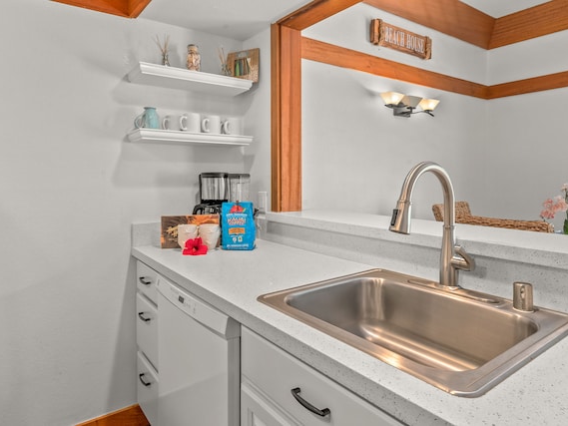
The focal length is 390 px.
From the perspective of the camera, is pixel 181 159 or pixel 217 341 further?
pixel 181 159

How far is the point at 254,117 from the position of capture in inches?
88.6

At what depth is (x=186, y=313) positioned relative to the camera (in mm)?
1330

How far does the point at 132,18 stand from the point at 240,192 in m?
1.01

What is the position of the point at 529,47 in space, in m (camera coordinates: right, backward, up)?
(2.70, -4.34, 1.82)

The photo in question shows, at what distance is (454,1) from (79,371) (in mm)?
4136

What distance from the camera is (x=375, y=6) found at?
9.37ft

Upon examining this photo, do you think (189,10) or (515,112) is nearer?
(189,10)

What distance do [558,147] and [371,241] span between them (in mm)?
3860

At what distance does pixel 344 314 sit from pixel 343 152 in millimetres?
1555

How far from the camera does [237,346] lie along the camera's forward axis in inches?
42.9

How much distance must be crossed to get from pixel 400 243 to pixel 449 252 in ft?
0.87

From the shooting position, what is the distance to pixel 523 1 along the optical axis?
4.10 metres

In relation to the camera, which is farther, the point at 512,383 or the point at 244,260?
the point at 244,260

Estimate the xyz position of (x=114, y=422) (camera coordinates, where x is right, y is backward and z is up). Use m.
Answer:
(-0.85, -1.96, -1.04)

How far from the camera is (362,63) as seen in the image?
2.75 metres

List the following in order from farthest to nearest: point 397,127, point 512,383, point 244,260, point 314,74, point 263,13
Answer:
point 397,127, point 314,74, point 263,13, point 244,260, point 512,383

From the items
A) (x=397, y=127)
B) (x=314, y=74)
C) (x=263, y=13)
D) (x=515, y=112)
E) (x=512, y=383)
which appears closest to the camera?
(x=512, y=383)

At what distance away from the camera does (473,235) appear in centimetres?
131

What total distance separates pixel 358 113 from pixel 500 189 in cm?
271

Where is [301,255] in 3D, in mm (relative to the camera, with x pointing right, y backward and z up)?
(79, -1741, -189)

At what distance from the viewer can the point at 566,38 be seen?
13.6 feet

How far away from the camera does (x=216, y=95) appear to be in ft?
7.30
